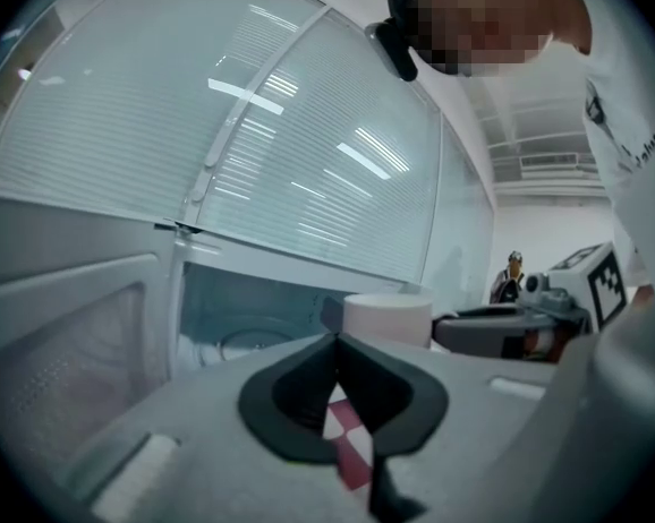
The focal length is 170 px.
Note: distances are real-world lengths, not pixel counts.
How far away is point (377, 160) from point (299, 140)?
0.408m

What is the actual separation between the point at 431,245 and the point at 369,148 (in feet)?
2.478

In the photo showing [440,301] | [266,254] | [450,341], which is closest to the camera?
[450,341]

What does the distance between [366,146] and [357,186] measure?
22.0cm

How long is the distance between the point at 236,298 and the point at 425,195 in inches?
45.87

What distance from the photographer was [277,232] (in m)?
0.567

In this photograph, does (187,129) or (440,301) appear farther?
(440,301)

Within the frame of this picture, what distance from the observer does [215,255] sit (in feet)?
0.543

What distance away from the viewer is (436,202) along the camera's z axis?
1049 mm

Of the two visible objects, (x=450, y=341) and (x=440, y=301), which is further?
(x=440, y=301)

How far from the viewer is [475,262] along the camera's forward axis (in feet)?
5.741

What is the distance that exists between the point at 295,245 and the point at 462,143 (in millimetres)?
2035

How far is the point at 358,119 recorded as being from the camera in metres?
0.660

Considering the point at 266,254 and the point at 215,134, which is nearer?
the point at 266,254

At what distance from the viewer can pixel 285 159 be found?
0.536 metres

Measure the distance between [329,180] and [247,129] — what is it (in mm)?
354

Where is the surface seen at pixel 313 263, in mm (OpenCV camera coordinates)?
(-19, 2, 225)

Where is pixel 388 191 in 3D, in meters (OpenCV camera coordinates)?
(0.309, -0.352, 0.801)

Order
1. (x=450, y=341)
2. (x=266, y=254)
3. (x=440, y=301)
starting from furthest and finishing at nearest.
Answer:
(x=440, y=301)
(x=266, y=254)
(x=450, y=341)

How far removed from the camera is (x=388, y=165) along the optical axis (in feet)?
2.564

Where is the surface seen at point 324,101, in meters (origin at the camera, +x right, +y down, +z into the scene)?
(-0.011, -0.691, 0.564)

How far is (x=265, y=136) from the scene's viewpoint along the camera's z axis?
1.594 ft

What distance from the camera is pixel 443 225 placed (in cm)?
114.7
